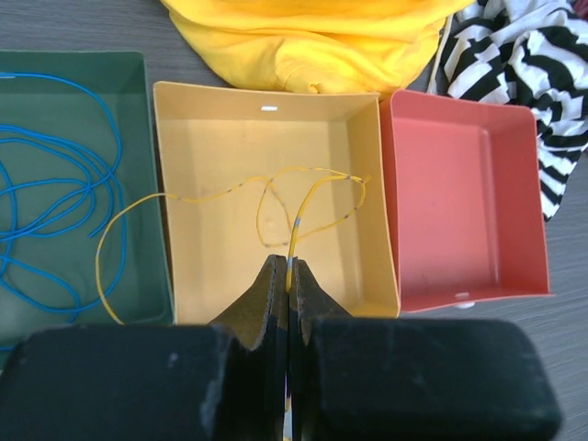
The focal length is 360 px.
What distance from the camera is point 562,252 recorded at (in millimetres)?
463

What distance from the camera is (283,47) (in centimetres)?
27.7

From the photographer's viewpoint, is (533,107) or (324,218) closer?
(324,218)

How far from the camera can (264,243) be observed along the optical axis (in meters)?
0.330

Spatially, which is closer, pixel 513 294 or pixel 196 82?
pixel 196 82

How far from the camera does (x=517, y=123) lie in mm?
392

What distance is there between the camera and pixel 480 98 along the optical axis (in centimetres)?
39.5

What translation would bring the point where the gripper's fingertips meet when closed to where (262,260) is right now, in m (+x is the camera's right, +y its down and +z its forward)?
(-0.026, 0.016, 0.179)

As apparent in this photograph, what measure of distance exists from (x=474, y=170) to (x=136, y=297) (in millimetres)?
383

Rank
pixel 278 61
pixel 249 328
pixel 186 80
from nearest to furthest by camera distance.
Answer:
pixel 249 328 < pixel 278 61 < pixel 186 80

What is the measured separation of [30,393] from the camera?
0.030 m

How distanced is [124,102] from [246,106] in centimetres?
10.2

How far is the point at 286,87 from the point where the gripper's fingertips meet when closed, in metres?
0.178

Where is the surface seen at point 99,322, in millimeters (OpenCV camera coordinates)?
(-152, 78, 279)

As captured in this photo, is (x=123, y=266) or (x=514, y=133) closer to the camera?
(x=123, y=266)

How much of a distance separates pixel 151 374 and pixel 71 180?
29.9 centimetres

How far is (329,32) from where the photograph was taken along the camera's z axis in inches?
12.03

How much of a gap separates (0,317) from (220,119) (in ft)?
0.746

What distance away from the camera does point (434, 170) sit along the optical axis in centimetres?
40.1

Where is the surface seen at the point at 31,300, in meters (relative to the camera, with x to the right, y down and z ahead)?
(-0.194, 0.058, 0.263)

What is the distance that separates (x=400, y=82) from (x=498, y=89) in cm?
12.8

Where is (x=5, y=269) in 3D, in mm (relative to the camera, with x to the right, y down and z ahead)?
(-212, 35, 261)

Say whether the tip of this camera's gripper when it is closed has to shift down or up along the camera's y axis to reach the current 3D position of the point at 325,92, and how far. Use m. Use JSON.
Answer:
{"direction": "up", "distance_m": 0.121}

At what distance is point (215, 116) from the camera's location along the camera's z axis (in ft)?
1.027

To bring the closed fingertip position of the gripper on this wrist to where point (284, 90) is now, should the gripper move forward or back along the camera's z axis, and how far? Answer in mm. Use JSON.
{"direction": "forward", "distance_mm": 133}

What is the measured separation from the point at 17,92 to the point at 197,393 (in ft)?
1.086

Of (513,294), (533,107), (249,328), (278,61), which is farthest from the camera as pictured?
(533,107)
